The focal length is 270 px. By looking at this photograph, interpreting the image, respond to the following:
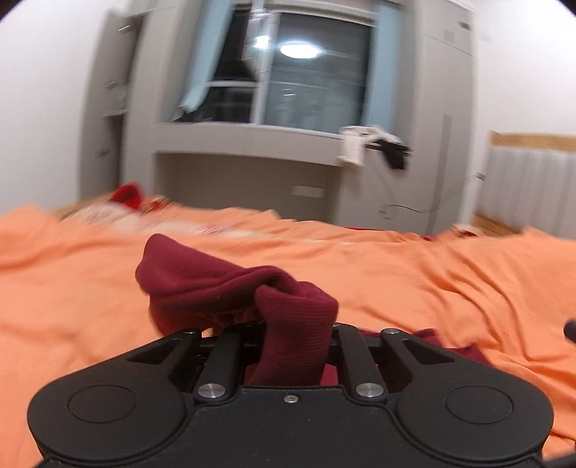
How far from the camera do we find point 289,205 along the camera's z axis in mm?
2374

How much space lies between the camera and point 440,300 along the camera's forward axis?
1.436ft

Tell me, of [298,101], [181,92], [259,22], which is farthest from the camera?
[298,101]

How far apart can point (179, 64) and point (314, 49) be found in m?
1.330

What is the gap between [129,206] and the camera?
1.113 metres

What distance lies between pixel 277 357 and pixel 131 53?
2.676 meters

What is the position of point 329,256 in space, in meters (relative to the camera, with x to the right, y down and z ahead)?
(0.090, 0.018, 0.648)

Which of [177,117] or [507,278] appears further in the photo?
[177,117]

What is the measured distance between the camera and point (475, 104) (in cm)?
155.8

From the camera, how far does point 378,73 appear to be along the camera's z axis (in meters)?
1.914

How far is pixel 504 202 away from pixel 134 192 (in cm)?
189.0

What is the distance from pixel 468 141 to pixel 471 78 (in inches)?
22.46

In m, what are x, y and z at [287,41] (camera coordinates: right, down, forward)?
(-0.047, -2.073, 2.091)

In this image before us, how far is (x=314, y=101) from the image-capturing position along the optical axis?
234.4 centimetres

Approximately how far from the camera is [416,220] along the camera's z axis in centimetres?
185.5

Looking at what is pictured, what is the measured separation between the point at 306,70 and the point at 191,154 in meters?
1.391

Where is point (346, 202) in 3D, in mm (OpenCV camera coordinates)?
(370, -324, 1816)

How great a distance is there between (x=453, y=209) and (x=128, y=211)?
2.125m

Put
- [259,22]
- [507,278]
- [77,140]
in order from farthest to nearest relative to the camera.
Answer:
[259,22] > [77,140] > [507,278]

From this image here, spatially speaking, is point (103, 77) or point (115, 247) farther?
point (103, 77)

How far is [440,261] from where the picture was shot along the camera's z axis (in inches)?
24.39

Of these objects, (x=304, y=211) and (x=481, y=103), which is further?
(x=304, y=211)

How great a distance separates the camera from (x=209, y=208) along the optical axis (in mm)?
2353
